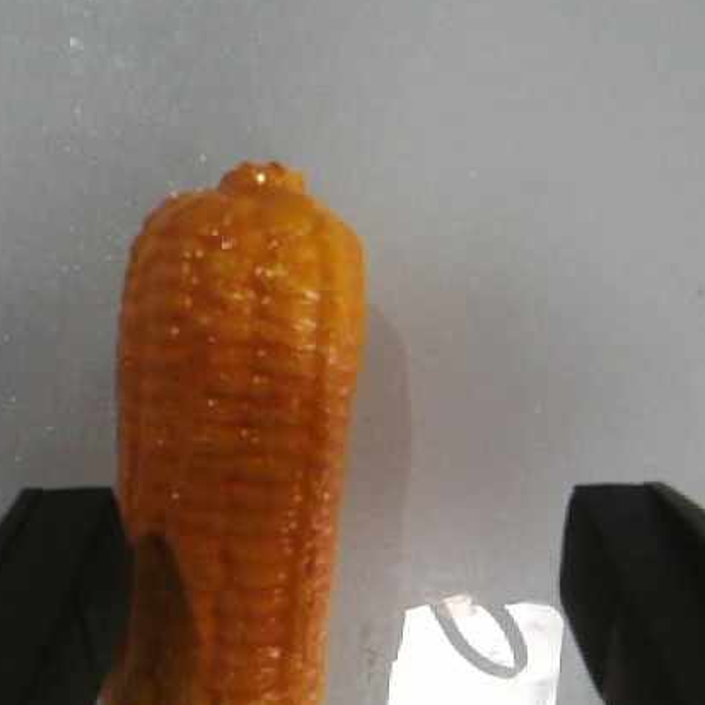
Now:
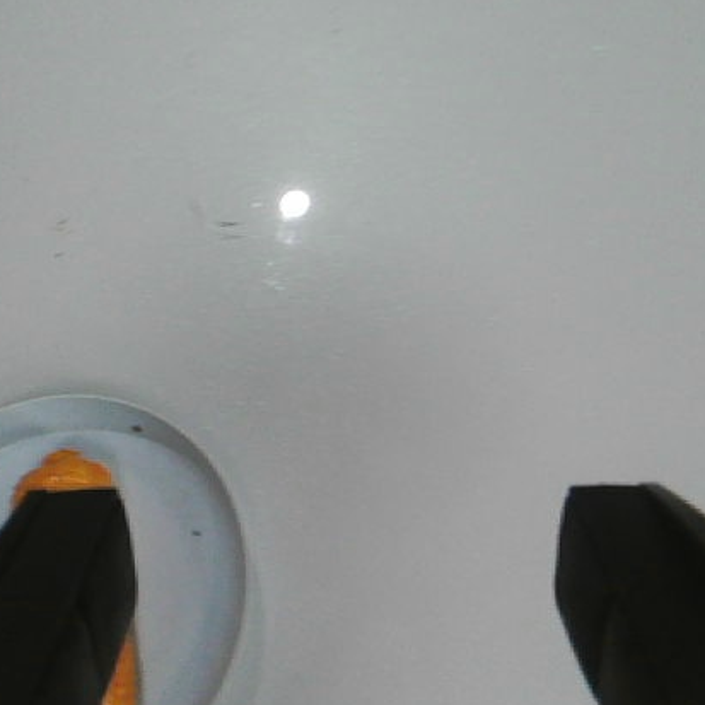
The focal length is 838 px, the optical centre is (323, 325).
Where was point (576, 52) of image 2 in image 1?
out of view
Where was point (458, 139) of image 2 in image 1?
out of view
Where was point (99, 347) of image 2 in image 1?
out of view
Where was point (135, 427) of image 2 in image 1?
out of view
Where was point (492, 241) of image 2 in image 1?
out of view
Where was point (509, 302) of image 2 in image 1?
out of view
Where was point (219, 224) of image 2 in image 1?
out of view
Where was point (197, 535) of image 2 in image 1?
out of view
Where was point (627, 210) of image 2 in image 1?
out of view
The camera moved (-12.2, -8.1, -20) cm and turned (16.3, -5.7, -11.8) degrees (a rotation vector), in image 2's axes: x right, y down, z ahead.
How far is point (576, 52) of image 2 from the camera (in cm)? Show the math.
Match in image 1: out of view, so can't triangulate
Depth ~ 47.9 cm
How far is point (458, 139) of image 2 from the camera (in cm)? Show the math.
Match in image 1: out of view, so can't triangulate
Depth ~ 46.4 cm
